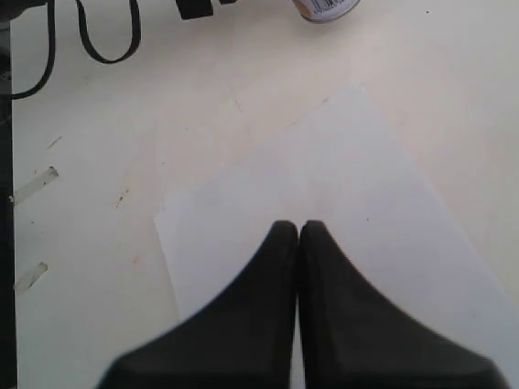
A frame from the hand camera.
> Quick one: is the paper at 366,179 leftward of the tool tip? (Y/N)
N
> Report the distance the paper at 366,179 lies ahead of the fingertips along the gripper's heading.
Roughly 231 mm
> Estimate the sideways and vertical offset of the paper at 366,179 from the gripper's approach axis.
61 mm right and 76 mm down
